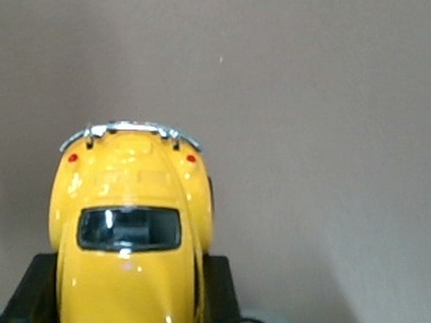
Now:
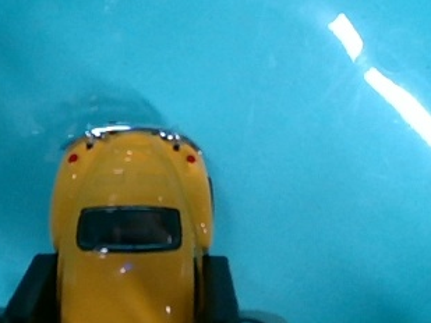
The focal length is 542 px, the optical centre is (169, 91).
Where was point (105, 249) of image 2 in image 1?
moved
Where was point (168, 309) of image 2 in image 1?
moved
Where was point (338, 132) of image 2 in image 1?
out of view
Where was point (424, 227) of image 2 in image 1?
out of view
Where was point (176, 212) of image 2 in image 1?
moved
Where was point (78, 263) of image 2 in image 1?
moved
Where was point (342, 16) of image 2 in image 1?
out of view
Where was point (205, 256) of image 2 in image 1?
on the gripper
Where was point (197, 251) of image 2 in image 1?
moved
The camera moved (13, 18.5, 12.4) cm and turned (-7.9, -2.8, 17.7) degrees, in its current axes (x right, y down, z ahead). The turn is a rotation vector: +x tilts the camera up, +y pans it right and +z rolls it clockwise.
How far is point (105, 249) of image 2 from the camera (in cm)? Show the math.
Same point in image 1: it moved, so can't triangulate
Depth ≈ 13.9 cm
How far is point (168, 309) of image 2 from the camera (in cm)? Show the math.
Same point in image 1: it moved, so can't triangulate
Depth ≈ 13.9 cm
